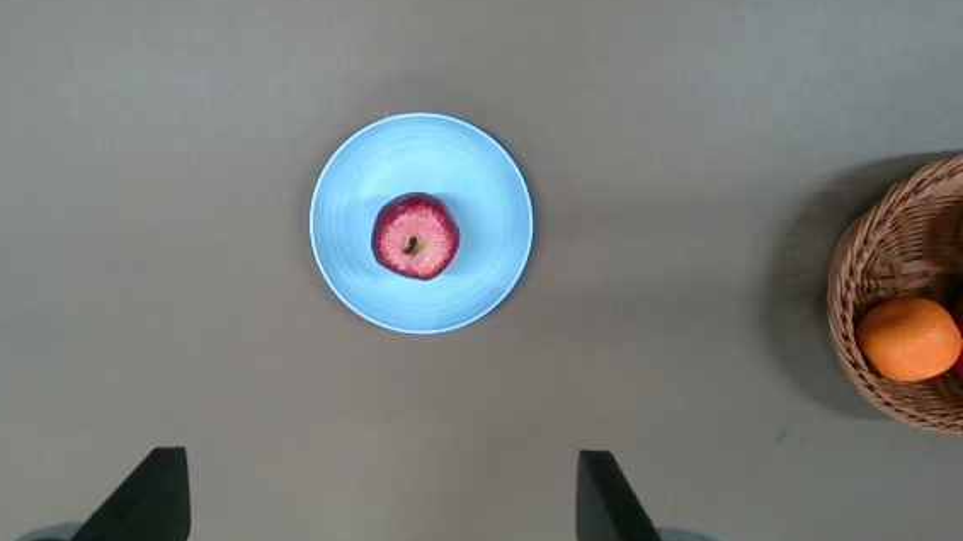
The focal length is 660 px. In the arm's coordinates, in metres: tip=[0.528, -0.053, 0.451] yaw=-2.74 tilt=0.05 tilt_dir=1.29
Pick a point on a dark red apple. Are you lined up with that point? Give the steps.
Dark red apple: at (415, 233)
Going straight down, the gripper lands at: (425, 259)
Gap right in the image ≈ -0.007 m
Gap up in the image ≈ 0.022 m
Image right, in the arm's axes = (cos(yaw), sin(yaw)) = (cos(-2.74), sin(-2.74)) = (-0.920, -0.391)
Image up, in the arm's axes = (-sin(yaw), cos(yaw)) = (0.391, -0.920)
Move = gap right × image right + gap up × image up = -0.007 × (-0.920, -0.391) + 0.022 × (0.391, -0.920) = (0.015, -0.018) m
Target = tip + move = (0.528, -0.053) + (0.015, -0.018) = (0.543, -0.071) m
Length of the move = √(0.015² + (-0.018)²) = 0.023 m
Lined up (within 0.02 m)? 0.023 ≥ 0.02, so no
